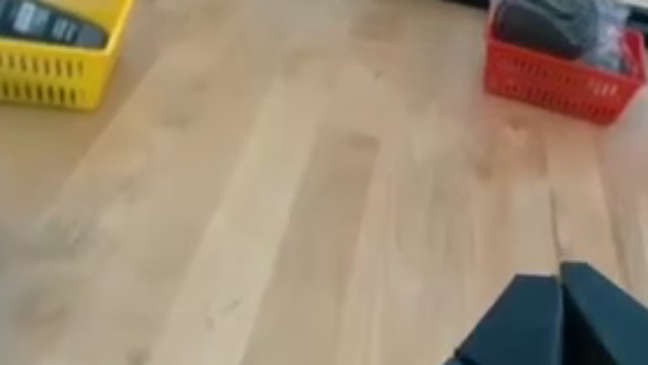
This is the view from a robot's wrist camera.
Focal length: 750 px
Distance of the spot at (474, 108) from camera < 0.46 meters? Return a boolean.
False
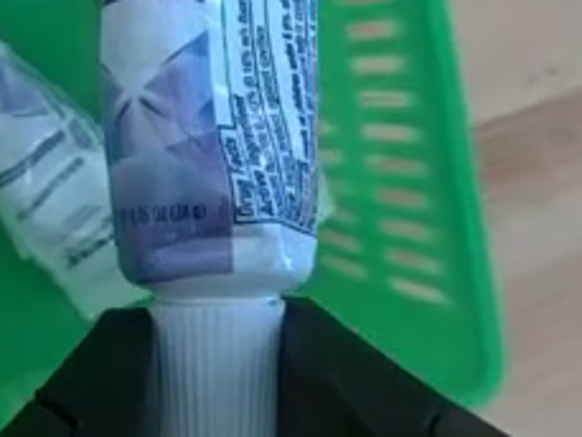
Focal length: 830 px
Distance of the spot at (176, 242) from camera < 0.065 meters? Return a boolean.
False
